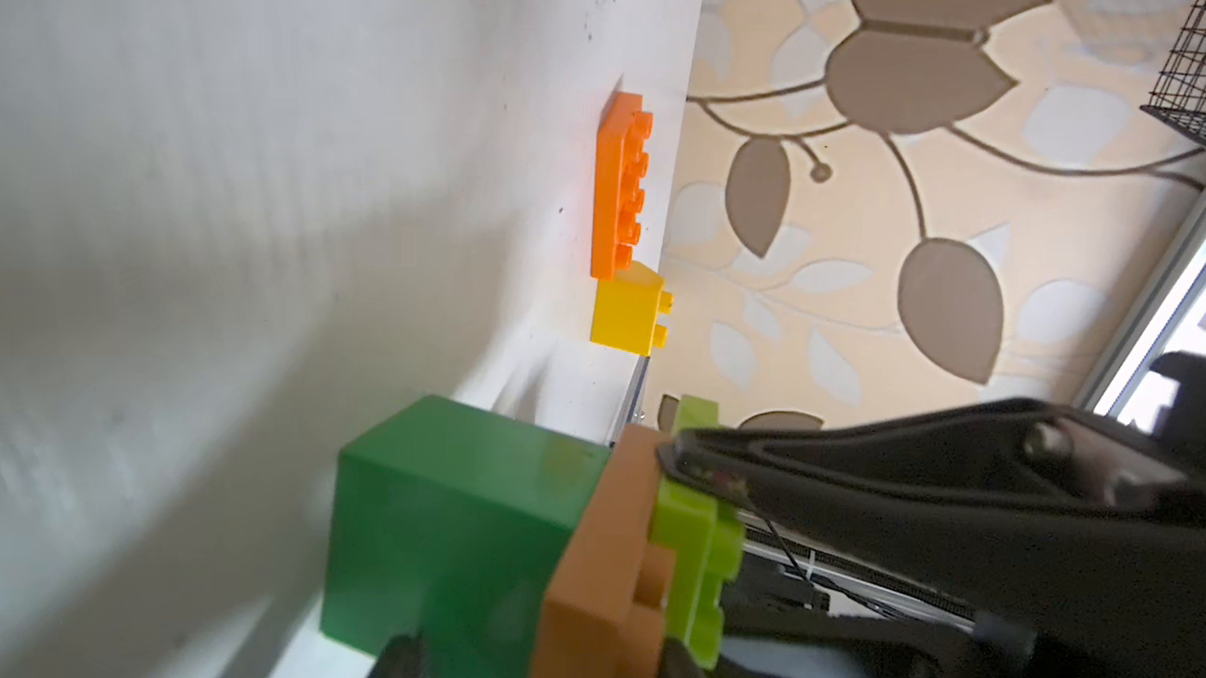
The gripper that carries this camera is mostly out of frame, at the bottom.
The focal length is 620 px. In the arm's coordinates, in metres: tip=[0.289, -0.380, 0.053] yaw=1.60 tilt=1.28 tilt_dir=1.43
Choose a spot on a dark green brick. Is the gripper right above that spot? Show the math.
Dark green brick: at (446, 524)
Where the gripper would land: (482, 651)
Error right in the picture ≈ 0.008 m (measured parallel to the ground, though from here the point appears left of the landing spot)
Error up in the picture ≈ 0.018 m
Picture right, in the arm's axes = (cos(yaw), sin(yaw)) = (cos(1.60), sin(1.60)) = (-0.029, 1.000)
Picture up, in the arm's axes = (-sin(yaw), cos(yaw)) = (-1.000, -0.029)
Move = error right · picture right + error up · picture up = 0.008 · (-0.029, 1.000) + 0.018 · (-1.000, -0.029) = (-0.018, 0.007) m
Target = tip + move = (0.289, -0.380) + (-0.018, 0.007) = (0.271, -0.373) m
Distance to move = √((-0.018)² + 0.007²) = 0.019 m
Lined up (within 0.02 m)? 0.019 < 0.02, so yes
